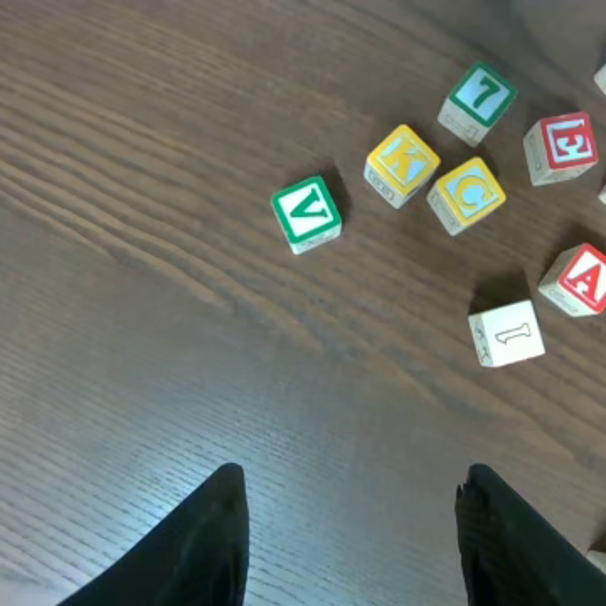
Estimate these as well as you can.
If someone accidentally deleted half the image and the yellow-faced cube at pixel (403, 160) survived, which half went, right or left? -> Left.
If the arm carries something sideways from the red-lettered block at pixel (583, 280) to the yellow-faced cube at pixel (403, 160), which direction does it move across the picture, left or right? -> Left.
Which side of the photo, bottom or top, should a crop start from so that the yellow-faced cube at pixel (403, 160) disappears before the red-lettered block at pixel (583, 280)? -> Top.
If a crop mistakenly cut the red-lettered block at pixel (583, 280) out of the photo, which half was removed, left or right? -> Right.
